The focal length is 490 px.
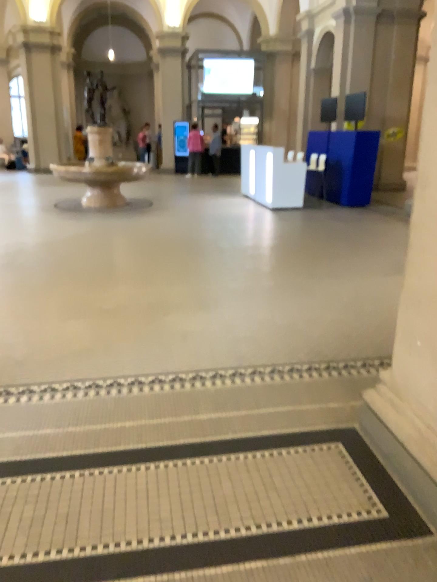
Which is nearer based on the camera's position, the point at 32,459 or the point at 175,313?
the point at 32,459

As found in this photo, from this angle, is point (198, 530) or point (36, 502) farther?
point (36, 502)

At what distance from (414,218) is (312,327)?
1840mm

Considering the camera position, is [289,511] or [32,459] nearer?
[289,511]

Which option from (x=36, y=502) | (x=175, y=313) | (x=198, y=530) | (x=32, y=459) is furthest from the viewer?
(x=175, y=313)

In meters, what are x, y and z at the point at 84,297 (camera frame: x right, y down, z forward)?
(-1.20, 0.08, 4.36)

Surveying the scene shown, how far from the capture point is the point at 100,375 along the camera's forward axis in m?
3.01

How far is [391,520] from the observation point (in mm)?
1888

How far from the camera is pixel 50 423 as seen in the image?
2.51 metres

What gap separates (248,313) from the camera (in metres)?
4.04

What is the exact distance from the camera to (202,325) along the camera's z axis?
3.81 metres

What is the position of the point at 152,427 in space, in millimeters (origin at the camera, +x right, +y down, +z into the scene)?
(-337, 696, 2467)

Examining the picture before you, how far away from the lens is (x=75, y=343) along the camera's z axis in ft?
11.4

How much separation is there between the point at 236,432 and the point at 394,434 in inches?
29.4

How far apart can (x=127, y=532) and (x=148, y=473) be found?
0.34 meters

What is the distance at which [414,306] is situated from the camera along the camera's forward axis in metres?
2.04

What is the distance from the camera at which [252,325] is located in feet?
12.5

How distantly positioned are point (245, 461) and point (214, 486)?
0.22 m

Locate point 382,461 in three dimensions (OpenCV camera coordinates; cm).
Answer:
(74, 78, 221)

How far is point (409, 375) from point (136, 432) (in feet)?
4.31

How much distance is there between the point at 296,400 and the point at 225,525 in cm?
99

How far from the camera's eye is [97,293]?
14.7 ft

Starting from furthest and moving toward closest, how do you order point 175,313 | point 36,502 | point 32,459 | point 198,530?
point 175,313, point 32,459, point 36,502, point 198,530
